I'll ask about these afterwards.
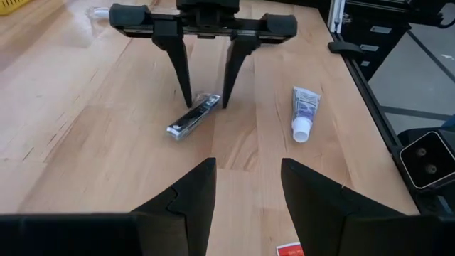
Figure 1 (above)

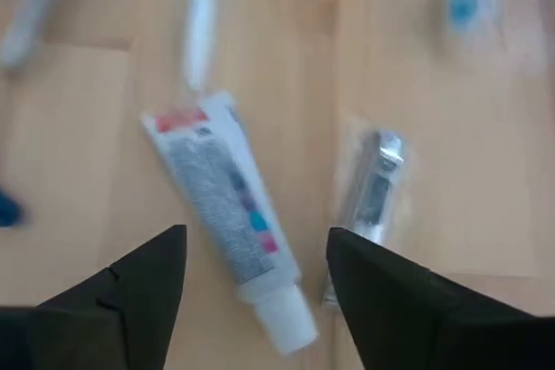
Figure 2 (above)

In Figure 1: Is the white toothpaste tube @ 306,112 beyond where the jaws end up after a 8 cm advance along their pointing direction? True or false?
true
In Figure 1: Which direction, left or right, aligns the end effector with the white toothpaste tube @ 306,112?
right
